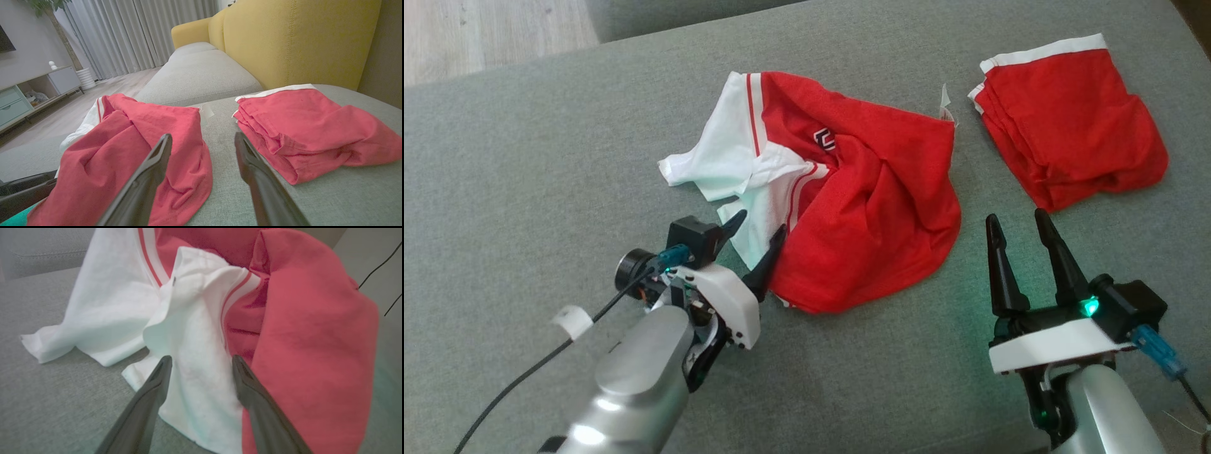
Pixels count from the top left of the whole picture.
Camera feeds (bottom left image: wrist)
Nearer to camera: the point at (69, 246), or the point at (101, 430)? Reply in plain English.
The point at (101, 430) is the nearer one.
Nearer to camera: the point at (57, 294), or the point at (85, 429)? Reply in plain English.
The point at (85, 429) is the nearer one.
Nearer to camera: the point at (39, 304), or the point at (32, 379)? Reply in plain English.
The point at (32, 379) is the nearer one.
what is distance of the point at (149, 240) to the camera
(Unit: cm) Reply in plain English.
Somewhere near 11.6cm.
